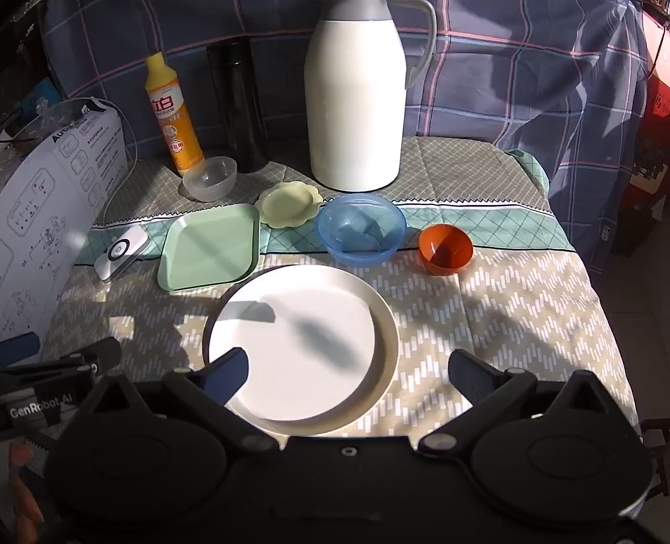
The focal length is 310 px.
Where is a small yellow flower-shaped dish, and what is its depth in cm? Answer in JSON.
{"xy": [288, 205], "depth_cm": 44.1}
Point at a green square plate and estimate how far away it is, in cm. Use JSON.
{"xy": [211, 247], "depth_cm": 39.6}
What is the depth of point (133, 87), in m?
0.41
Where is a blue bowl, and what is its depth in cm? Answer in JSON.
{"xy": [362, 234], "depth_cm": 40.8}
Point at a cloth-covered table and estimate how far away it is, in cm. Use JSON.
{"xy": [524, 318], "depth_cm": 32.4}
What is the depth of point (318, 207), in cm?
43.4
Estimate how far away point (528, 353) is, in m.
0.30
